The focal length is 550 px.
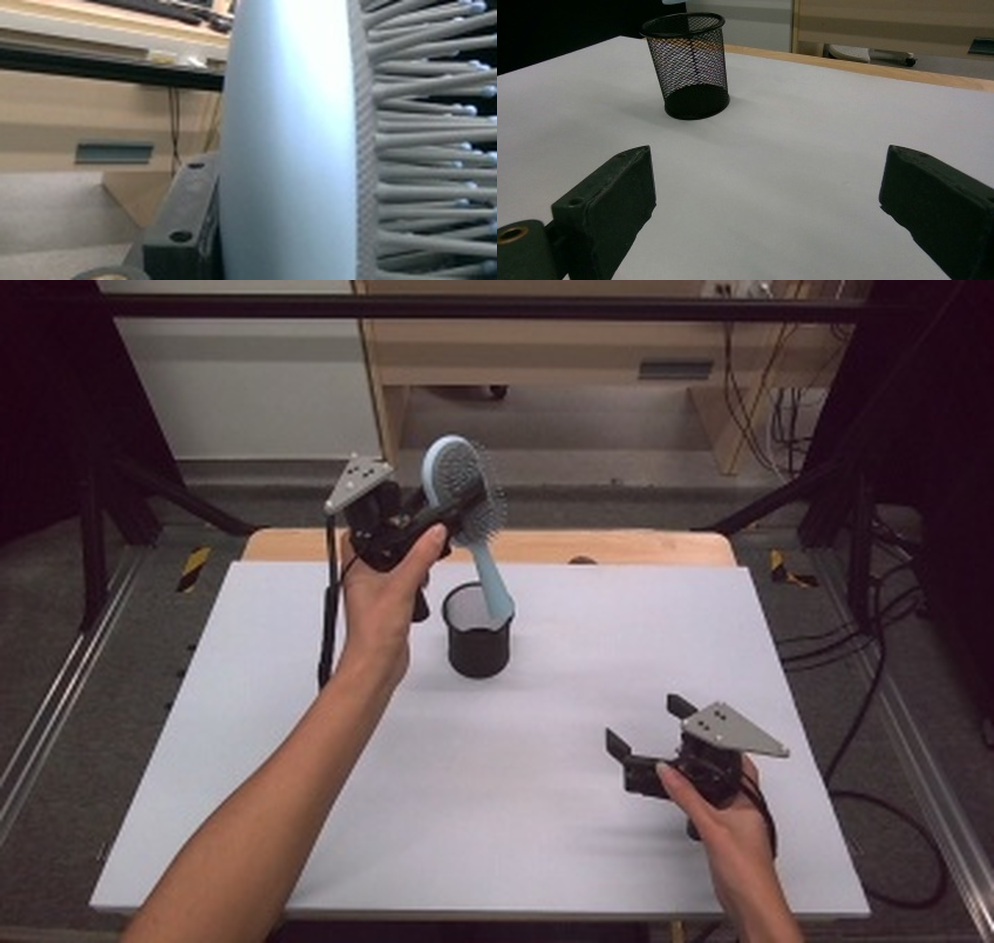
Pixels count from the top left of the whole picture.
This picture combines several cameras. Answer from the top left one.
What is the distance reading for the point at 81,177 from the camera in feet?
6.945

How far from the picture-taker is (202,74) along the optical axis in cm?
114.2

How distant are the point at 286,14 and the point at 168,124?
1.458 m

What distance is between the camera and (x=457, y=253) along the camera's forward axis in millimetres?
80

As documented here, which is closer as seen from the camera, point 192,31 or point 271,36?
point 271,36

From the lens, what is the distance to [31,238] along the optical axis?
5.471 ft

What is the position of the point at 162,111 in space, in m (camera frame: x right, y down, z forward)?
(-0.227, -0.073, 1.490)

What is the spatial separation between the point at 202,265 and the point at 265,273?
13 millimetres

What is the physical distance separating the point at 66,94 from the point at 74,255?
0.550 meters

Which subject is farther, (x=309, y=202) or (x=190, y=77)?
(x=190, y=77)

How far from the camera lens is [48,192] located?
194.4 cm

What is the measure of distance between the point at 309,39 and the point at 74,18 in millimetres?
1244

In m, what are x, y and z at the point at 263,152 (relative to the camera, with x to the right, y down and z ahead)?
(0.002, 0.002, 0.072)

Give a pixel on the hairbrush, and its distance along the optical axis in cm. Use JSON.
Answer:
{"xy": [298, 228], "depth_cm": 6.9}

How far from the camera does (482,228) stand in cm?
8.2

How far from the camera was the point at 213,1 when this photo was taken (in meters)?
1.790

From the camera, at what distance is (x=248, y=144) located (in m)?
0.074

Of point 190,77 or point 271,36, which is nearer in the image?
point 271,36
